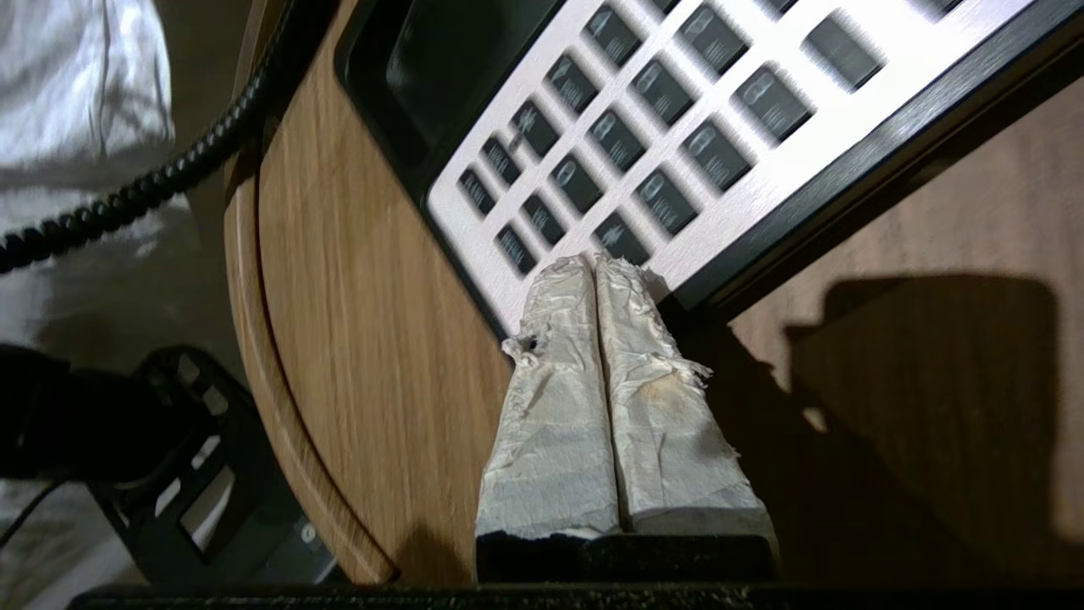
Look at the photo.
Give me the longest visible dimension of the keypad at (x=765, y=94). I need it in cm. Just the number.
1.5

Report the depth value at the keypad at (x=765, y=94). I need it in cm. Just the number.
11.3

